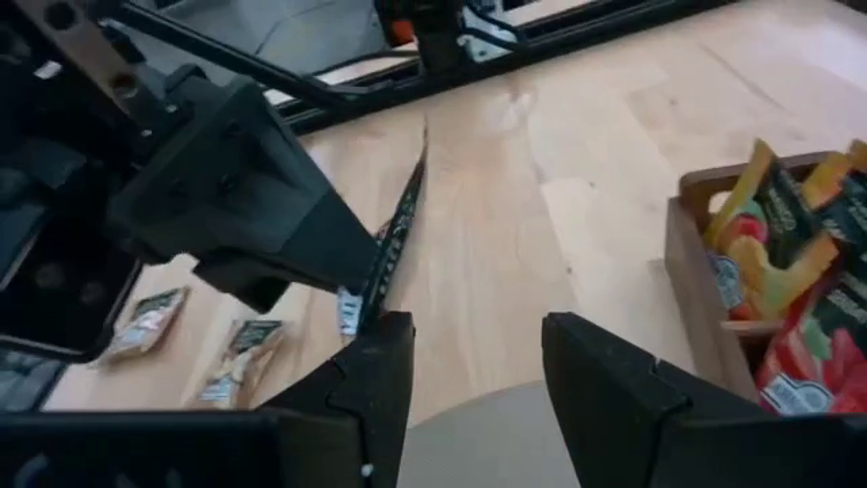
Q1. Does the wooden tray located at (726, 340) lie closer than 0.08 m to the tips of the claw? Reply YES or NO.
A1. NO

